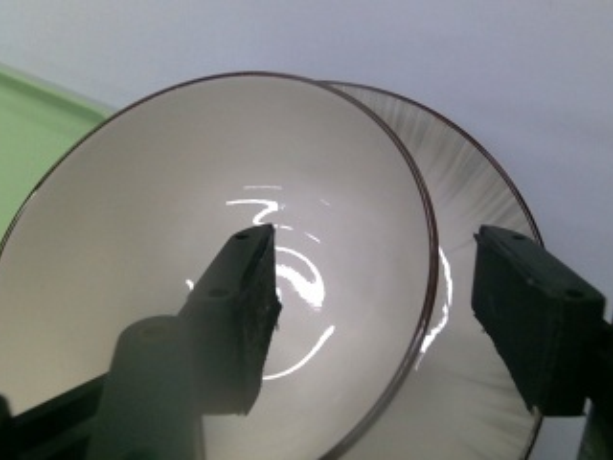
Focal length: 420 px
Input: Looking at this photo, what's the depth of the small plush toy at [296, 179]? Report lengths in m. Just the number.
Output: not in the image
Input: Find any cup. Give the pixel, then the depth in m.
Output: not in frame
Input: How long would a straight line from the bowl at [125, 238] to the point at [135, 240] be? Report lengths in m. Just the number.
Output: 0.003
